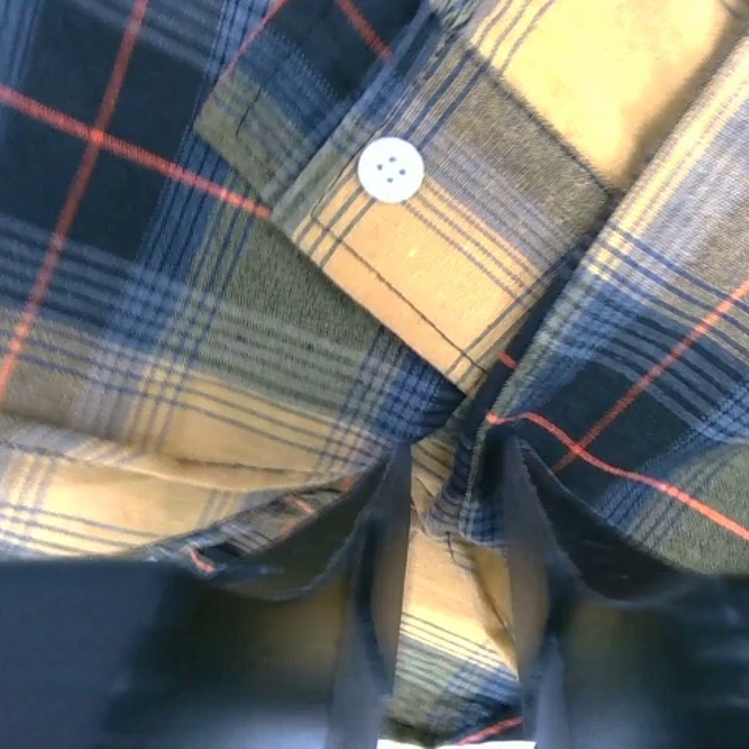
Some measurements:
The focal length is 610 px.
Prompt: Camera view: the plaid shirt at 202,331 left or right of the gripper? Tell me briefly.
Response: Should be left.

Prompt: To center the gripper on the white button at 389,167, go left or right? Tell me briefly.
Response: Left, judging by the image.

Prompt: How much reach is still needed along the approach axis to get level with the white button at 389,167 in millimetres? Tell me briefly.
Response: Still 28 mm.

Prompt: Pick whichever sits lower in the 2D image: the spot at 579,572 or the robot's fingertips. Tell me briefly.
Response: In the 2D image, the spot at 579,572 appears lower than the robot's fingertips.

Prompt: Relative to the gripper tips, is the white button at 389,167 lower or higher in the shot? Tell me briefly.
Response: The white button at 389,167 is higher in the shot.

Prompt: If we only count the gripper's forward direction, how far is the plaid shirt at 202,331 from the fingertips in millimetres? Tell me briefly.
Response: Approximately 13 mm.

